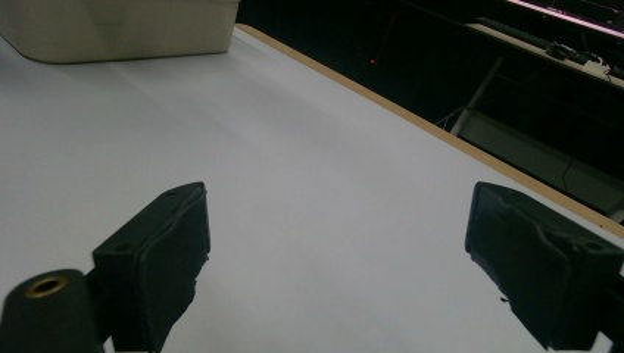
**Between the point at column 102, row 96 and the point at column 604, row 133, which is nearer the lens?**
the point at column 102, row 96

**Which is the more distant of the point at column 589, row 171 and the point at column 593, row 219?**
the point at column 589, row 171

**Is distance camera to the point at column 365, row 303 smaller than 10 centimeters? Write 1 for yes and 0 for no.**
0

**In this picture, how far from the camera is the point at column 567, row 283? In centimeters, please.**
6.3 centimeters

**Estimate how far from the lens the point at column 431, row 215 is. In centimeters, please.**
28.9 centimeters

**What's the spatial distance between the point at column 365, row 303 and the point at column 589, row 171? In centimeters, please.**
170.7 centimeters

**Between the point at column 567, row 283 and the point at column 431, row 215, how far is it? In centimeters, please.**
23.4 centimeters

